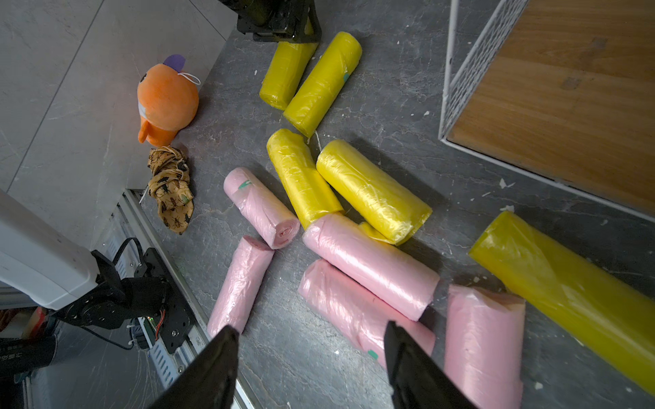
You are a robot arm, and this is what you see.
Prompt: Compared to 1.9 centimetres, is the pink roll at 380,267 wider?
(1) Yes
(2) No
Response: 1

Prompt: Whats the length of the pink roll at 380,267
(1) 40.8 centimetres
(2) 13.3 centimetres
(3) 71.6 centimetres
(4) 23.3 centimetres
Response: 2

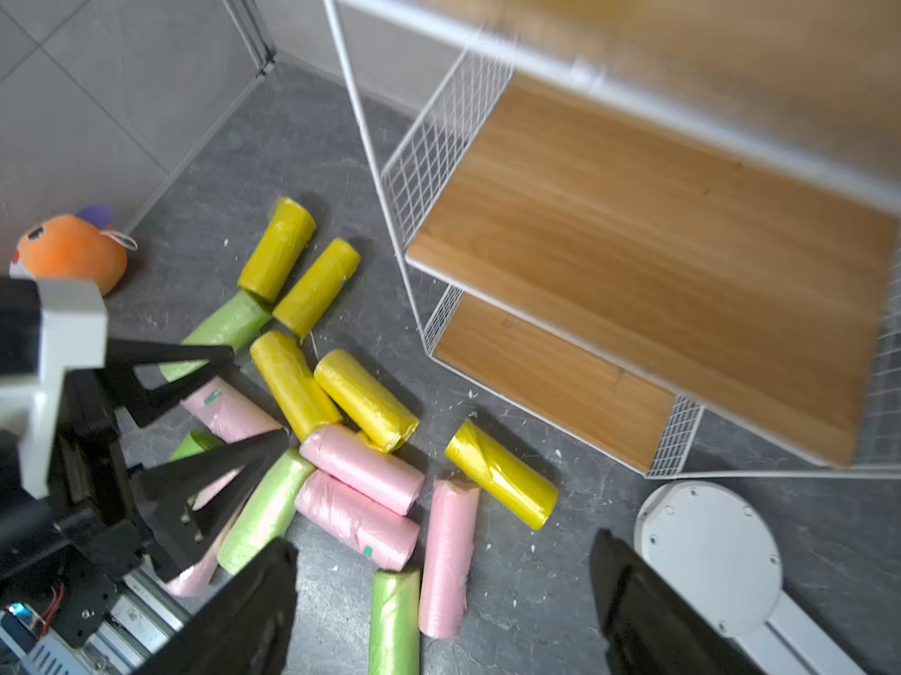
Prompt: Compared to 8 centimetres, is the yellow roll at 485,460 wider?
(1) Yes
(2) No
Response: 2

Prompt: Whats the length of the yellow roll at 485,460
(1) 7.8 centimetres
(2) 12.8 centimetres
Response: 2

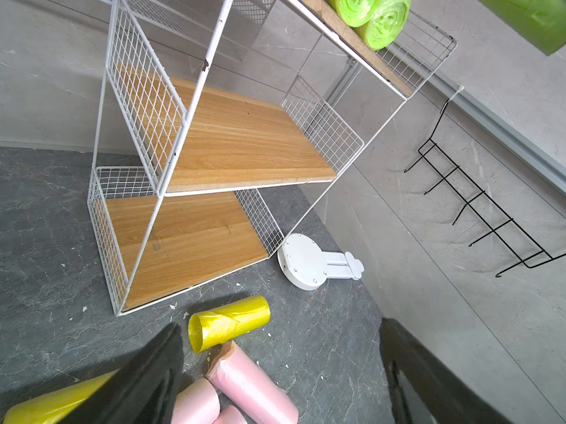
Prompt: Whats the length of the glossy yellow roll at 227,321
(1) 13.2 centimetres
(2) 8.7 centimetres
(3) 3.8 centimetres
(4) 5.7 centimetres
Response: 1

